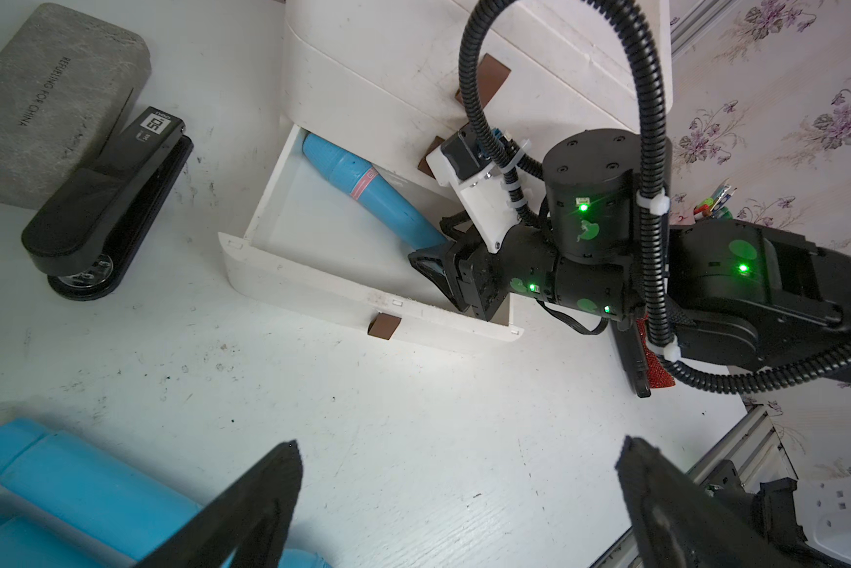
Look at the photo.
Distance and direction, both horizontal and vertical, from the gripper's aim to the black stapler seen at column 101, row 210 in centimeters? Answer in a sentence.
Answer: Depth aside, aligning with the black stapler seen at column 101, row 210 needs a move of 24.2 cm to the left and 2.2 cm up.
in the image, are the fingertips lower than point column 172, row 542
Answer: Nope.
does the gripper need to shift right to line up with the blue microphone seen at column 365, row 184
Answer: nope
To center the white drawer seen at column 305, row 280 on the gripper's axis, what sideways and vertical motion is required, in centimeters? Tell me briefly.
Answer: Move 11.8 cm to the left and 2.9 cm down.
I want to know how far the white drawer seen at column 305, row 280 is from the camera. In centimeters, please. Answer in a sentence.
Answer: The z-distance from the camera to the white drawer seen at column 305, row 280 is 24.5 cm.
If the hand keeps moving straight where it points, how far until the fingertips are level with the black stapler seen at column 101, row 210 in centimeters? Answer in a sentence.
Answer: For the fingertips to be even with the black stapler seen at column 101, row 210, the arm must advance 15.0 cm.
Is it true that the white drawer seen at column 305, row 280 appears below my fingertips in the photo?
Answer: Nope.
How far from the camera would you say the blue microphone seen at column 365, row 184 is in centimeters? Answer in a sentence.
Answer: The camera is separated from the blue microphone seen at column 365, row 184 by 32.1 cm.
